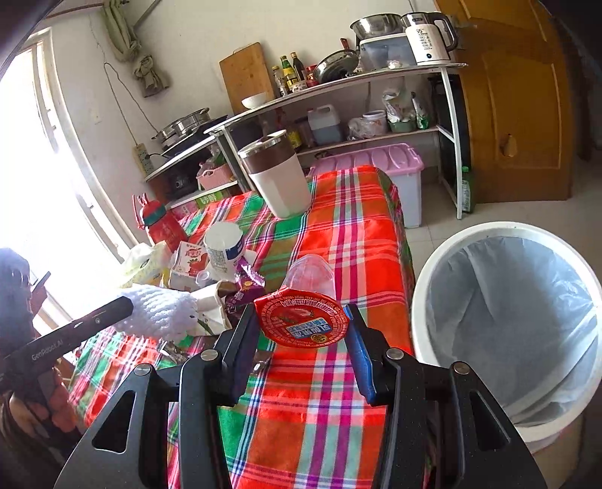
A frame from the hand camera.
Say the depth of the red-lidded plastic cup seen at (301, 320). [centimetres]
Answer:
~10.2 centimeters
